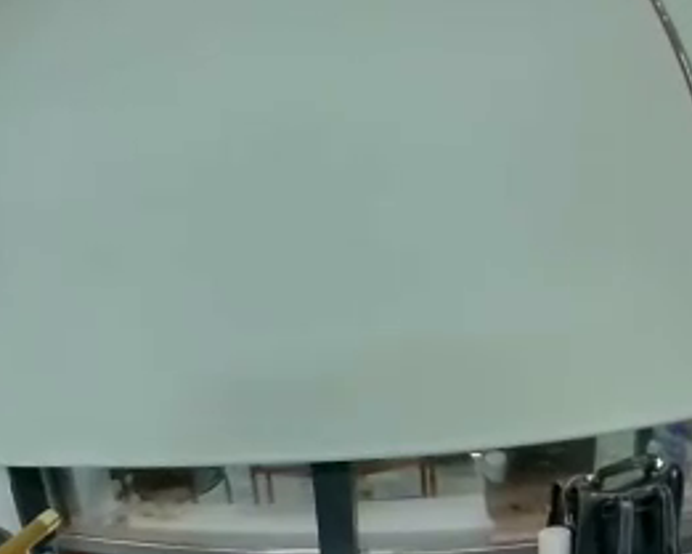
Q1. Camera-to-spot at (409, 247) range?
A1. 74.3 cm

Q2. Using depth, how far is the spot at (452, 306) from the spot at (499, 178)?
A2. 23.1 cm

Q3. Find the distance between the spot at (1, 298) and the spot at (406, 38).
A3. 106.0 cm

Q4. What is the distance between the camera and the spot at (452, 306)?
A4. 73.7 cm

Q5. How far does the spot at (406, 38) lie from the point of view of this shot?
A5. 76.7 cm

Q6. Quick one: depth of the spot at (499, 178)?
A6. 75.1 cm

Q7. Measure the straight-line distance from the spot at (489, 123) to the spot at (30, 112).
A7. 98.0 cm

